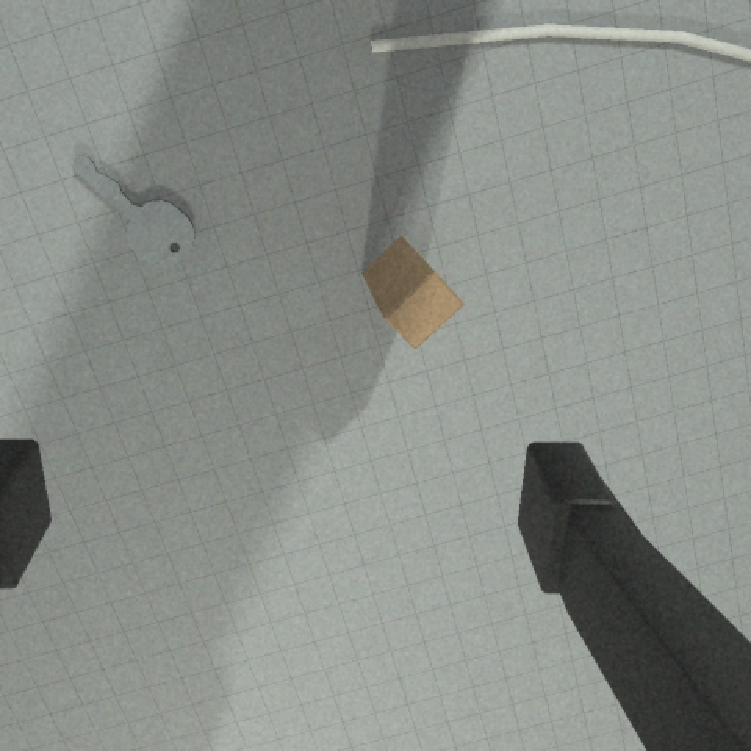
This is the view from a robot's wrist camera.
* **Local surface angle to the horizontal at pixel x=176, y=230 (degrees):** 0
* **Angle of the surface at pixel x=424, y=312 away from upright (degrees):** 90
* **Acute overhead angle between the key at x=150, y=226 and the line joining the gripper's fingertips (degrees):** 44
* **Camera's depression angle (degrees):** 70
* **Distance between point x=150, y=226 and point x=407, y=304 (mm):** 109
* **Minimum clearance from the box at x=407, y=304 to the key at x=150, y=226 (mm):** 65
